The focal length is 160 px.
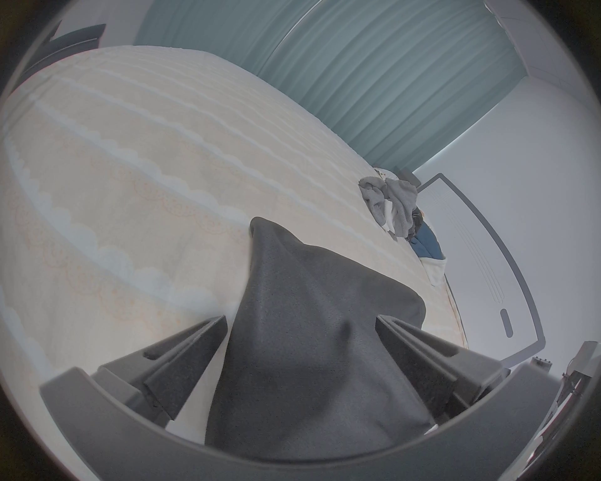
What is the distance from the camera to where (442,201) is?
3.211 ft

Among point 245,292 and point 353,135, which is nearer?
point 245,292

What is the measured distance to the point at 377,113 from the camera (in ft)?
3.479

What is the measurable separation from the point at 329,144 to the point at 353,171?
0.467 ft

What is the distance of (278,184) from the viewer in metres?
0.198

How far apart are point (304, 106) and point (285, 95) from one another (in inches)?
16.60

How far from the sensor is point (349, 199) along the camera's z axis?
0.336 meters

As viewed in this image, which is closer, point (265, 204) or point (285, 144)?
point (265, 204)

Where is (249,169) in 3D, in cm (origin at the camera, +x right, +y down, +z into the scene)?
(-5.9, -8.4, 17.8)

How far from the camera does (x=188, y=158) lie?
13.0 centimetres

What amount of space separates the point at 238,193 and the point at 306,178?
0.144 metres

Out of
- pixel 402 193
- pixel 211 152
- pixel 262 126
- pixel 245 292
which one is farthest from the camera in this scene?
pixel 402 193

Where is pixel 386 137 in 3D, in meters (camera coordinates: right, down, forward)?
(0.787, -0.931, 1.199)

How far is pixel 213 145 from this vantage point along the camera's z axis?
0.529 ft

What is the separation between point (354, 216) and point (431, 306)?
374 millimetres

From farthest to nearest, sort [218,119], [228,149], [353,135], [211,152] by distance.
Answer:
[353,135]
[218,119]
[228,149]
[211,152]

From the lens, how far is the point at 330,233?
0.213 meters

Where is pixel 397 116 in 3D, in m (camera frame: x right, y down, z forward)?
(0.835, -1.062, 1.039)

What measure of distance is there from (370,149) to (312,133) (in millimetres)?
1123

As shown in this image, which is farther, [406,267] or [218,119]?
[406,267]

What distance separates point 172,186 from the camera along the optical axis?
10.8 centimetres

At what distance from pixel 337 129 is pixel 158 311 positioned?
62.66 inches

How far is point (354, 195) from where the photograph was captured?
0.375 metres
